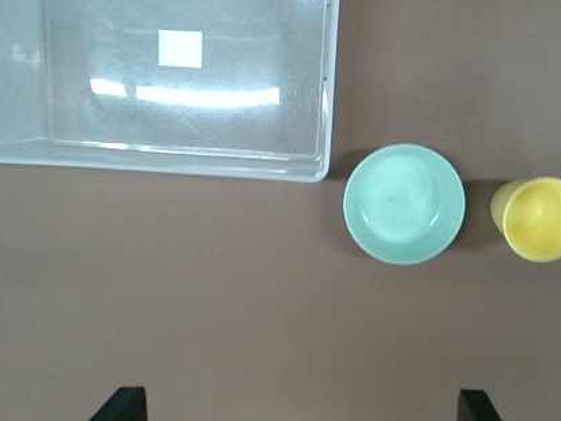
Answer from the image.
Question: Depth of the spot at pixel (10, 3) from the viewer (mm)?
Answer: 522

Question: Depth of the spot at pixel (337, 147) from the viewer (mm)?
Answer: 558

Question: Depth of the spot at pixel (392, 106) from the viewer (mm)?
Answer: 543

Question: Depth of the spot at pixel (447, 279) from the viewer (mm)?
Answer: 566

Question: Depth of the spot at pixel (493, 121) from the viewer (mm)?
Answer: 533

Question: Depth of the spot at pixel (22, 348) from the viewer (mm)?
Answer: 638

